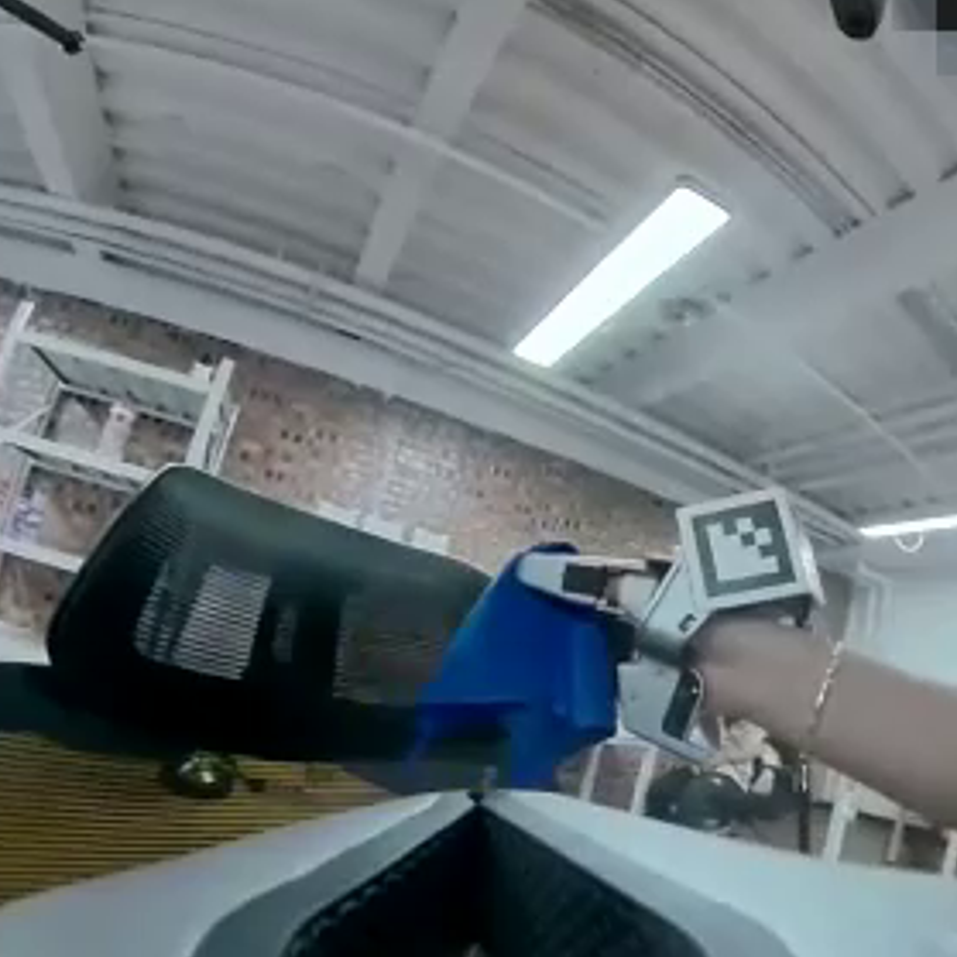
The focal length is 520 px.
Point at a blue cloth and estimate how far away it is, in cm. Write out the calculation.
Position in the image: (529, 667)
Endpoints: (453, 638), (589, 743)
Span in the image = √((589 − 453)² + (743 − 638)²) = 172 px
True span ≈ 12.2 cm
Depth = focal length × true span / span in the image = 520 × 12.2 / 172 = 36.9 cm
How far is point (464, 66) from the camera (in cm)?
127.9
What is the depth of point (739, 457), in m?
3.63
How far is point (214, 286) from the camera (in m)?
2.63
